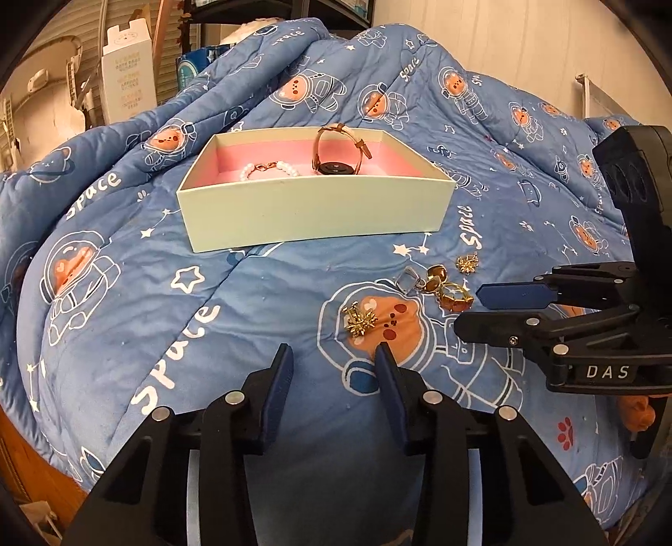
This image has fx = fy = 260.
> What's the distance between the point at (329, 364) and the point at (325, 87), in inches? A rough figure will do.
15
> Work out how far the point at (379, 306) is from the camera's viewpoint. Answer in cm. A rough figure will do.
15
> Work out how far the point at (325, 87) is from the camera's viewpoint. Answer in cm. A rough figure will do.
31
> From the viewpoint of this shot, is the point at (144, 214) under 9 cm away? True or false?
False.
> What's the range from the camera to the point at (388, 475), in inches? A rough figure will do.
3
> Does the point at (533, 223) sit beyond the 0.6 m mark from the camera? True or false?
False.
